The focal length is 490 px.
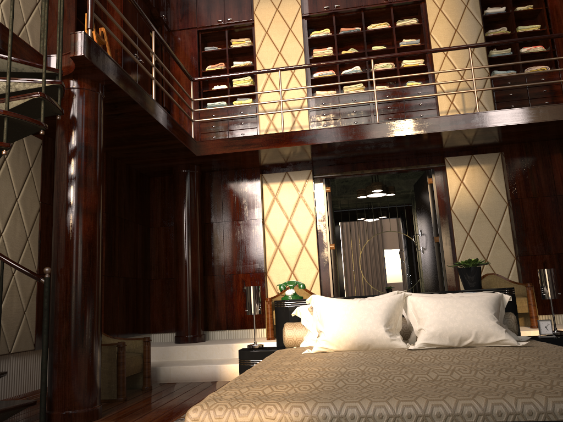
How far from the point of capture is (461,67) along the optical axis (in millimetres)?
5621

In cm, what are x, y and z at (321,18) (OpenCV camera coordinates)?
(50, -243, 616)

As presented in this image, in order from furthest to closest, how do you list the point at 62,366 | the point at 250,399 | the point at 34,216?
1. the point at 34,216
2. the point at 62,366
3. the point at 250,399

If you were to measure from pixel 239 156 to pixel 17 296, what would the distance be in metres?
2.49

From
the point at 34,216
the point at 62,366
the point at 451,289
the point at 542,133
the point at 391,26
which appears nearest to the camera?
the point at 62,366

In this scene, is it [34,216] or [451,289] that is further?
[451,289]

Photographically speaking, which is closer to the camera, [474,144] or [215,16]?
[474,144]

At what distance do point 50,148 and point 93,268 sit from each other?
1.75 m

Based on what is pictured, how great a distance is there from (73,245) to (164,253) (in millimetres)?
2610

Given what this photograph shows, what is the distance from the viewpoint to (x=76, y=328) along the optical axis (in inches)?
118

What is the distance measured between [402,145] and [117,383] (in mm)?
3525

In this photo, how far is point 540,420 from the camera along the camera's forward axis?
121 centimetres

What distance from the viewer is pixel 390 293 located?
2985mm

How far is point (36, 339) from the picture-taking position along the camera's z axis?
394cm

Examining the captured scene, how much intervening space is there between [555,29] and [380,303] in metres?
4.78

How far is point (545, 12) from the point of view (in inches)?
225

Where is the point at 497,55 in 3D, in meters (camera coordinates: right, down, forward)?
(2.55, -1.83, 5.74)

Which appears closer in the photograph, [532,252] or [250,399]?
[250,399]

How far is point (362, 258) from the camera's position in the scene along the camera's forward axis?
24.0ft

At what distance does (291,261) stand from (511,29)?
3809mm

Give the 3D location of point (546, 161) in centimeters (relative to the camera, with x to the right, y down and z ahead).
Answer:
(284, -53, 521)

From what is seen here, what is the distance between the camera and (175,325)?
5505 millimetres

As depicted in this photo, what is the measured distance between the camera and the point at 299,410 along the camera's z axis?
1310 millimetres
